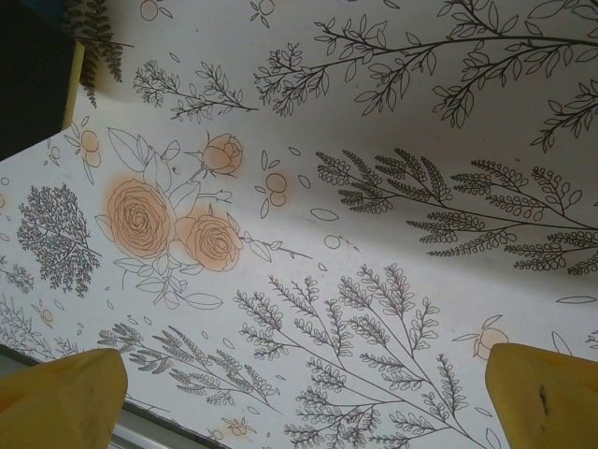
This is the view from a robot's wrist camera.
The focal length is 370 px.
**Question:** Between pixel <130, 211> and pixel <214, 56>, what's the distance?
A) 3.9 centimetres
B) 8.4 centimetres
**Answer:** B

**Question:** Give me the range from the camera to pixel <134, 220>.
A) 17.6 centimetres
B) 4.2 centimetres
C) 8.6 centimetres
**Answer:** A

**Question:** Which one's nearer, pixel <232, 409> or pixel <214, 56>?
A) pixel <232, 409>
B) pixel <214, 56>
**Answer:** B

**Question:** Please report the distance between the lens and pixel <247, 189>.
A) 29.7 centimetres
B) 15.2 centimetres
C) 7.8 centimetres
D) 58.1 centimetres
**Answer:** B

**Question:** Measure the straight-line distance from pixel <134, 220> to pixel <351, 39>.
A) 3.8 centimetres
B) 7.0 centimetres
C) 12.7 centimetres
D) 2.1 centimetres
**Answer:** C

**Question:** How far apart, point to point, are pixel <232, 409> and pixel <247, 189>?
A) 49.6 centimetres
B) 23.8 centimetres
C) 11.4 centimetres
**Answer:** C

